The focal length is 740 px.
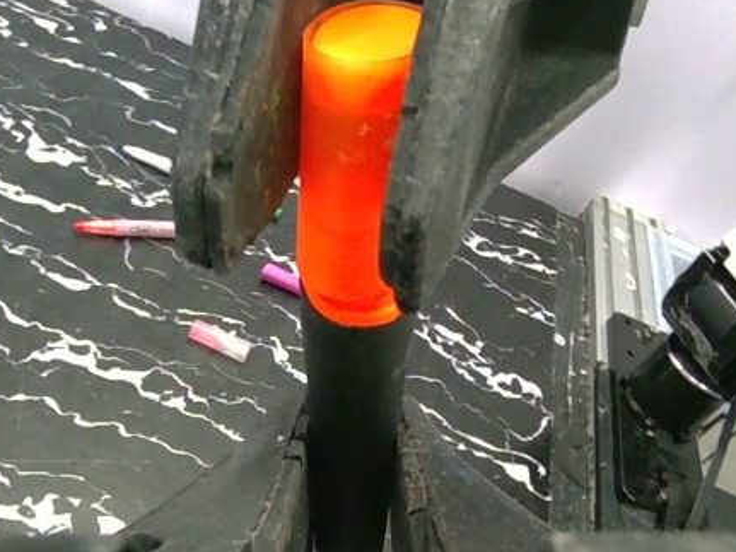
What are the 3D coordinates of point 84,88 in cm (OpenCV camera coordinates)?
(-23.4, -15.5, 61.5)

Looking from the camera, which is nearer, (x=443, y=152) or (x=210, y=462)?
(x=443, y=152)

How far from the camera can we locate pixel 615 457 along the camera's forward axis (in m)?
0.520

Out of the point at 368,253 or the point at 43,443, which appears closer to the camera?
the point at 368,253

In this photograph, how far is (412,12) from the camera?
0.281 ft

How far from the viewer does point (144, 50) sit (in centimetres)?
69.0

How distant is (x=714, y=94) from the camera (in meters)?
0.706

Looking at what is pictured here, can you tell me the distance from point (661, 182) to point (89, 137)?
1.819 ft

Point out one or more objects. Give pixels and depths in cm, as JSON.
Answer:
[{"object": "pink pen", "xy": [128, 228], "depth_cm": 50.7}, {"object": "red-orange pen cap", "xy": [352, 156], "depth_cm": 8.4}, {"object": "black pen", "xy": [354, 446], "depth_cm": 11.1}]

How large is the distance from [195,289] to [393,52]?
17.12 inches

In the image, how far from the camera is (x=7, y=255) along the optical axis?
1.509 ft

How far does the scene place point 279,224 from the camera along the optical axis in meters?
0.578

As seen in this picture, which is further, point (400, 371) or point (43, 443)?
point (43, 443)

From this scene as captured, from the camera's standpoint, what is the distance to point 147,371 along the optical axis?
0.434 meters

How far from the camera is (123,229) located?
0.505 metres

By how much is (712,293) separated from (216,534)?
477mm

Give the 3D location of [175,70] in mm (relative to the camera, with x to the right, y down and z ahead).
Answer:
(-176, -186, 683)

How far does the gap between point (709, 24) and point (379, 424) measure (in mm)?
681
